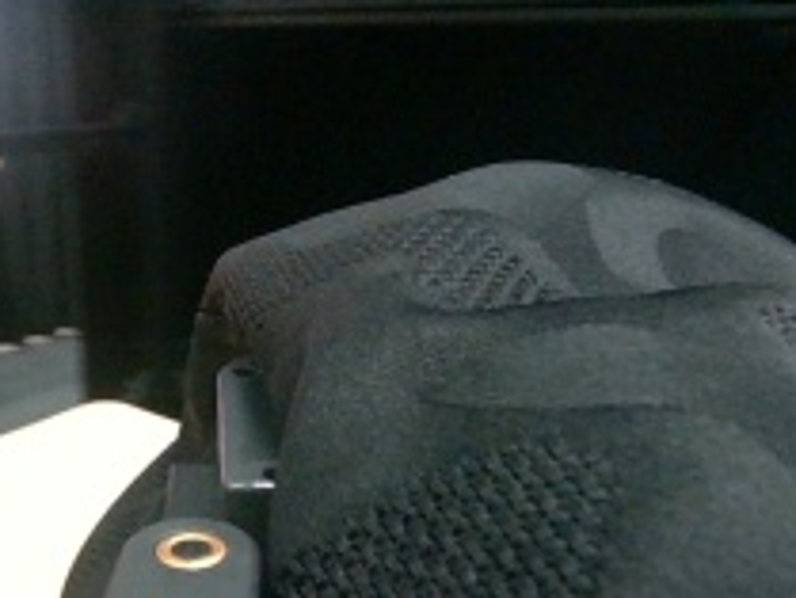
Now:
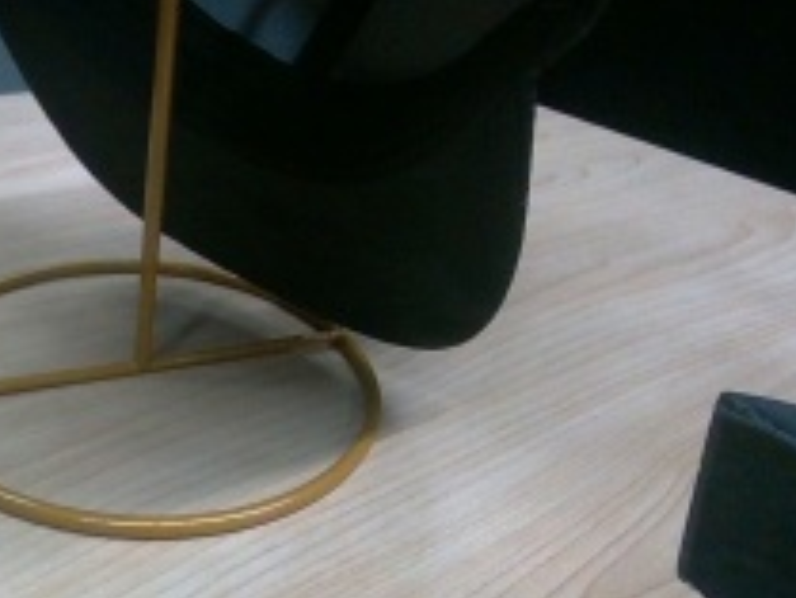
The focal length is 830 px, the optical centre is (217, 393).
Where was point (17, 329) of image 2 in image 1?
out of view
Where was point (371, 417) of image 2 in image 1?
out of view
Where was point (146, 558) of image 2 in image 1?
out of view
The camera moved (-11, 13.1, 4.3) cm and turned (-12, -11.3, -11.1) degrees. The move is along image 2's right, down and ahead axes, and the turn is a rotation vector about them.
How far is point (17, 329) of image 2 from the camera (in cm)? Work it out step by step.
Same point in image 1: out of view, so can't triangulate
Depth ≈ 30.1 cm
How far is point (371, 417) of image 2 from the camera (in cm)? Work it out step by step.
Same point in image 1: out of view, so can't triangulate
Depth ≈ 26.7 cm
